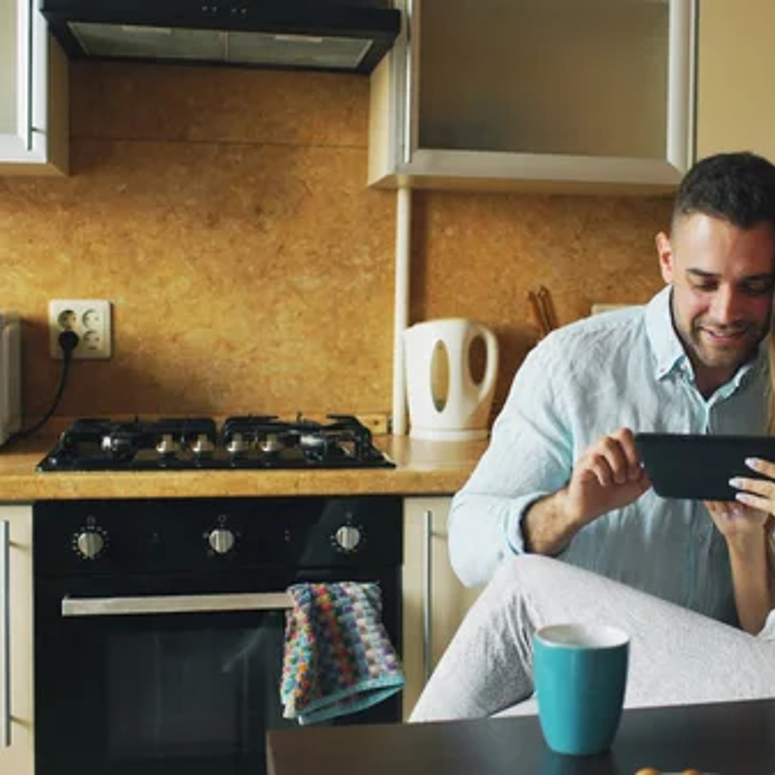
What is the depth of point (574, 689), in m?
1.060
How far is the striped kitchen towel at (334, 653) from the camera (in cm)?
227.0
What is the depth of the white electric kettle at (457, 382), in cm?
279.1
